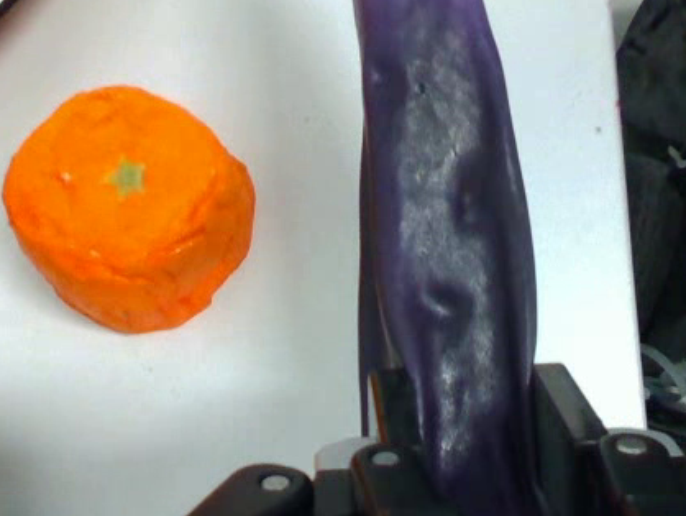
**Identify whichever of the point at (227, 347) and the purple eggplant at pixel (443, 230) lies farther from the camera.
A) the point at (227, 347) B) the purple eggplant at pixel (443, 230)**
A

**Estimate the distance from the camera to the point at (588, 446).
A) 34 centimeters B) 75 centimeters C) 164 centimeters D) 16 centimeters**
D

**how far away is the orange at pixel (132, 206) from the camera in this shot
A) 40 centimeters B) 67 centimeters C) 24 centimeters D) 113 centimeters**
C

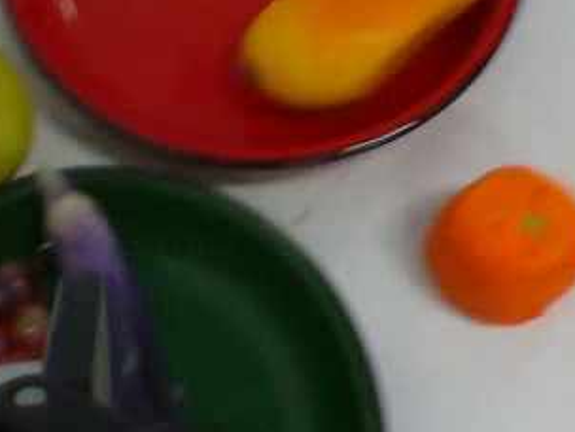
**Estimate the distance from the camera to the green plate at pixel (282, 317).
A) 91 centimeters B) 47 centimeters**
B

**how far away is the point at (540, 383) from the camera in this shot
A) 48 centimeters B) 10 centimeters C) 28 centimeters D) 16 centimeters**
A

